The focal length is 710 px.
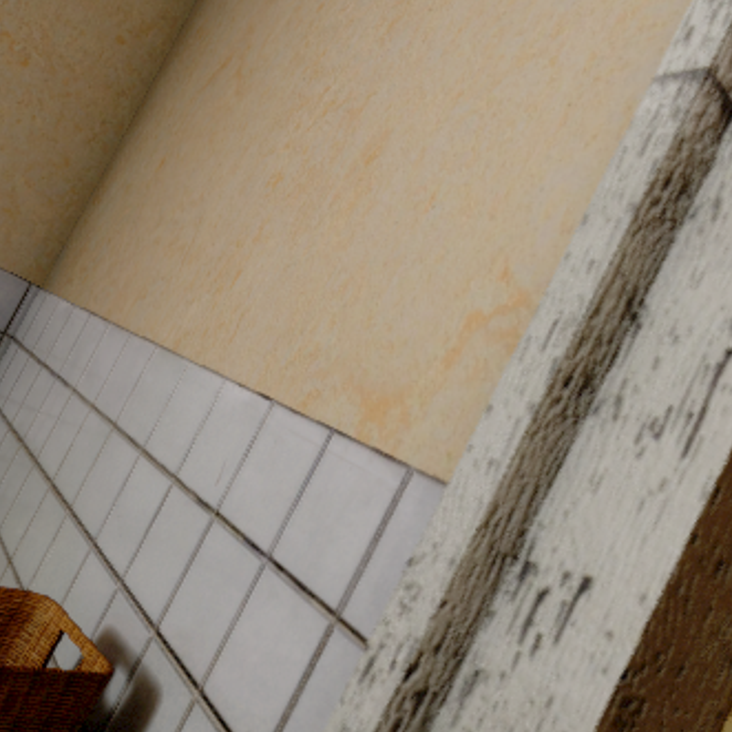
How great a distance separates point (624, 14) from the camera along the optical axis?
2.83ft

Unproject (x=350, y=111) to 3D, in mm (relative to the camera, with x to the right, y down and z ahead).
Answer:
(-15, -424, 1313)

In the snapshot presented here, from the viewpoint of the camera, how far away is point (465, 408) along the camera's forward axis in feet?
2.47

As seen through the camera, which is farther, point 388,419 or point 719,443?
point 388,419

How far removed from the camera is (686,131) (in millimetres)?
634

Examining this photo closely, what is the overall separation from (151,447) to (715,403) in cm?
102

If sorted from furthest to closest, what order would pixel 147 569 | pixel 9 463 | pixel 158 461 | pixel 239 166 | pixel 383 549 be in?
pixel 9 463, pixel 239 166, pixel 158 461, pixel 147 569, pixel 383 549

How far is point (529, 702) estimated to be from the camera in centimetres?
52

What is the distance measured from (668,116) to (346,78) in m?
0.85

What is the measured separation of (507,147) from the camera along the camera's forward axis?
915mm

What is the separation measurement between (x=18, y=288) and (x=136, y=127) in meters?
0.62

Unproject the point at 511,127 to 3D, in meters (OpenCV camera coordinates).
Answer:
(0.19, -0.29, 0.93)

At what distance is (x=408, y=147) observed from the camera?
1.11 meters

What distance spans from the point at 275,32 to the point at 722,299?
1519 millimetres

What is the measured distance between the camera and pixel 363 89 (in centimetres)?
131

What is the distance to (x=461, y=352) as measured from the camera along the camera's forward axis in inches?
31.5

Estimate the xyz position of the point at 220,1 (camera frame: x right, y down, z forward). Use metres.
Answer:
(-0.40, -1.05, 2.36)

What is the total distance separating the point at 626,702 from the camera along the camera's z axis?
493 millimetres

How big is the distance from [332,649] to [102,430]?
0.94m

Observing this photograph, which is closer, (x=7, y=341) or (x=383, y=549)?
(x=383, y=549)

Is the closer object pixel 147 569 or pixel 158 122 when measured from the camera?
pixel 147 569

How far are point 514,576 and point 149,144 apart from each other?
1.97m

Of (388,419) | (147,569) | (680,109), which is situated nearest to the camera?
(680,109)
